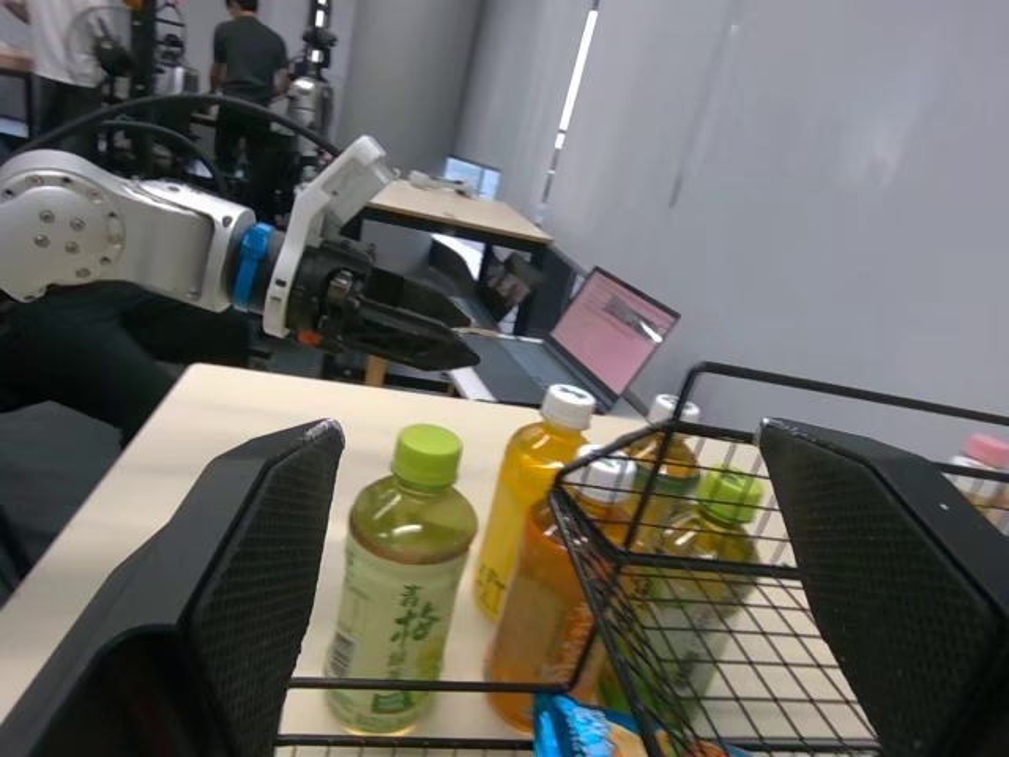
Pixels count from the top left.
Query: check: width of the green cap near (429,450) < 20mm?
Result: Nope
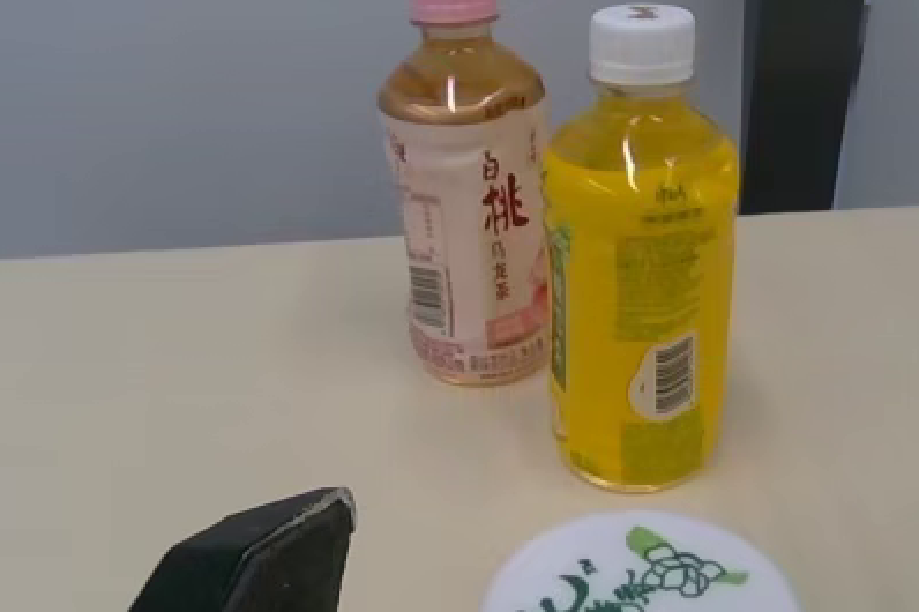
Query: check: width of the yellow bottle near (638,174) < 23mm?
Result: Nope
